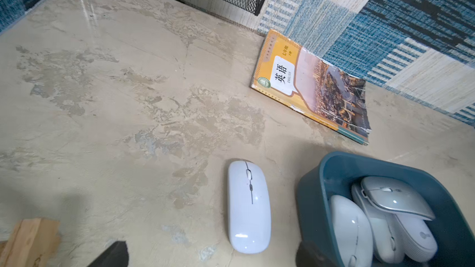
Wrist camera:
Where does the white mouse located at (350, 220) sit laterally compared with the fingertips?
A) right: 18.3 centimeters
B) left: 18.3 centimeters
A

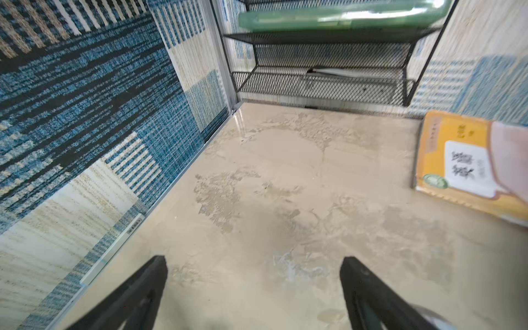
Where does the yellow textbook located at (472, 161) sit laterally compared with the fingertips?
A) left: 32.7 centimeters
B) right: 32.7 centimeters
B

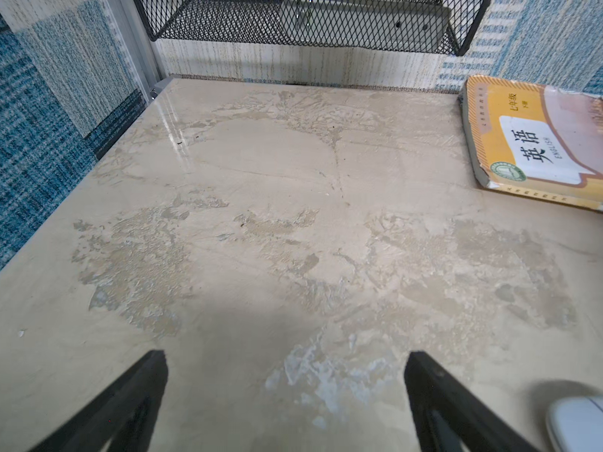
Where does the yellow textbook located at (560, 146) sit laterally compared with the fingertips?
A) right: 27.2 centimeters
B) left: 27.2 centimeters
A

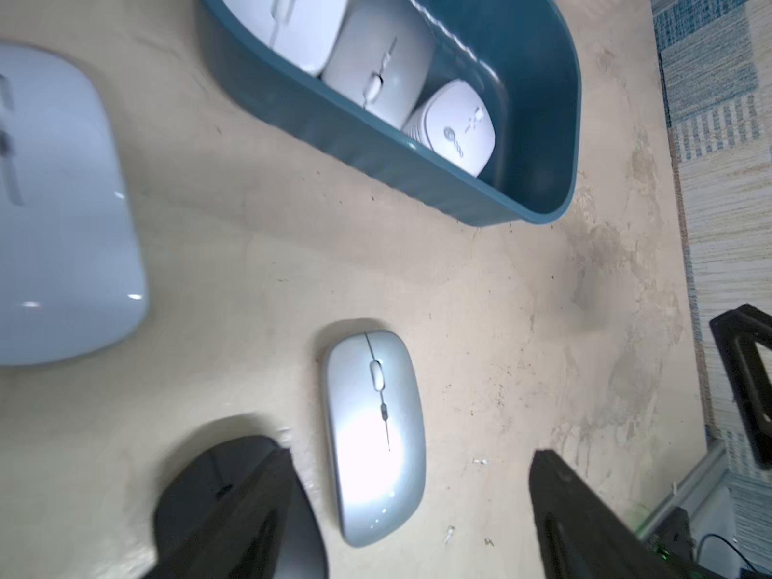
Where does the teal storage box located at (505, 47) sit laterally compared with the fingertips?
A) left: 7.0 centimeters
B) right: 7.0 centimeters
B

